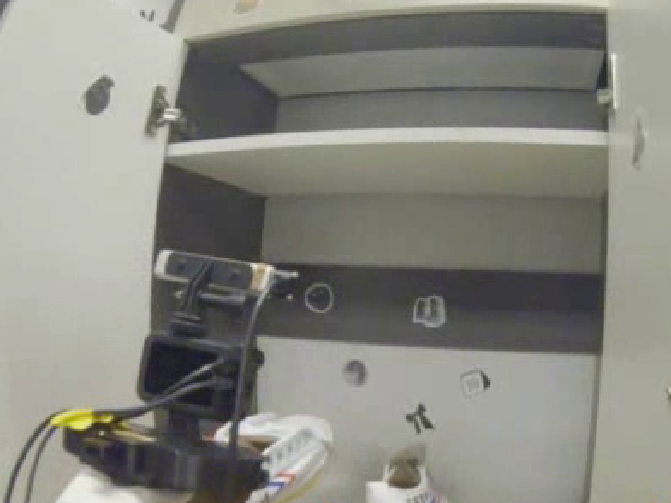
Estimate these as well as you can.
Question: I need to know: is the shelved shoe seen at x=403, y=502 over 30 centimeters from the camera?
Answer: yep

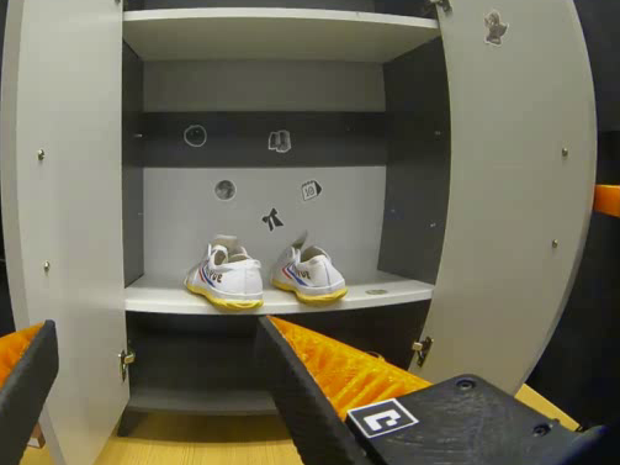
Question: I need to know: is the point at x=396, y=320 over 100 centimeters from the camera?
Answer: nope

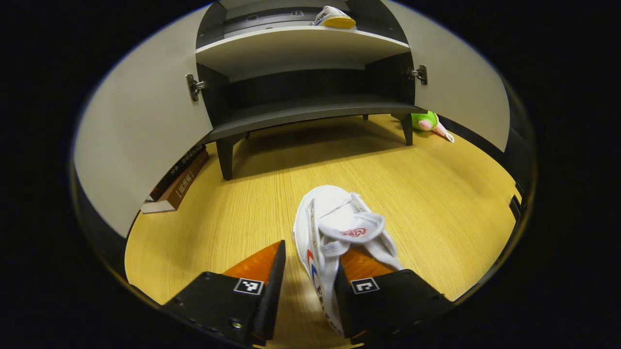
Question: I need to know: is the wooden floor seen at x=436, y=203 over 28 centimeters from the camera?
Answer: nope

